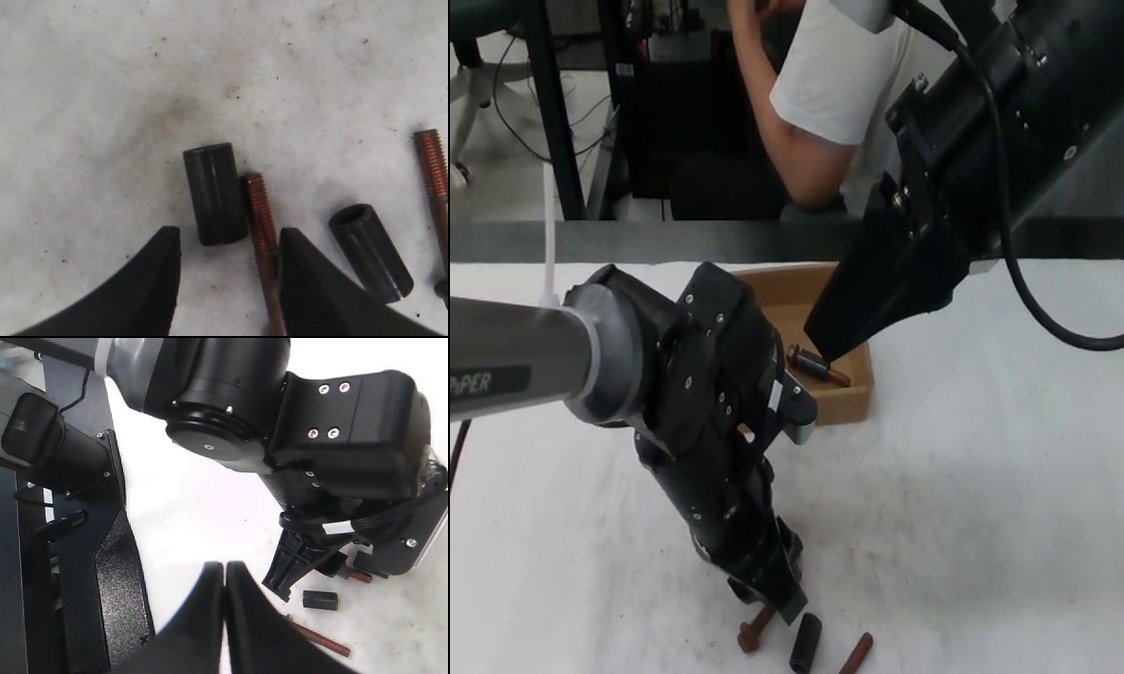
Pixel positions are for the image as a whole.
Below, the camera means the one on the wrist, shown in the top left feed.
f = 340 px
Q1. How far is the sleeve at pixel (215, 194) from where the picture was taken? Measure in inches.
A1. 4.5 inches

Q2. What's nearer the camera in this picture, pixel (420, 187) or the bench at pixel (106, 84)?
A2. the bench at pixel (106, 84)

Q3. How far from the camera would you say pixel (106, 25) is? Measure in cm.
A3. 12.3 centimetres

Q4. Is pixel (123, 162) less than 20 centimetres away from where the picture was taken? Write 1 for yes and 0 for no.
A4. 1

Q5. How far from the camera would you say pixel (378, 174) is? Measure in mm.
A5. 141 millimetres

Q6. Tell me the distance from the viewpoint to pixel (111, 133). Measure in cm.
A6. 12.3 centimetres

